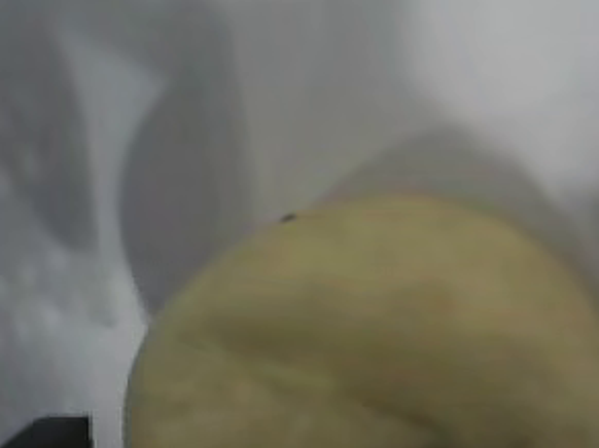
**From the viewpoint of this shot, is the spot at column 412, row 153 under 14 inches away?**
yes

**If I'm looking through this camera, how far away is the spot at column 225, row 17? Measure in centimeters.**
about 15.7 centimeters

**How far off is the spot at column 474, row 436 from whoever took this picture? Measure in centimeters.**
about 11.8 centimeters

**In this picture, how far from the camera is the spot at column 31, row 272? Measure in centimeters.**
about 17.8 centimeters

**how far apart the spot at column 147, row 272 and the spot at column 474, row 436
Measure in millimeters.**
about 70 millimeters

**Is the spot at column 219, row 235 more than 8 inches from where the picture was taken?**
no

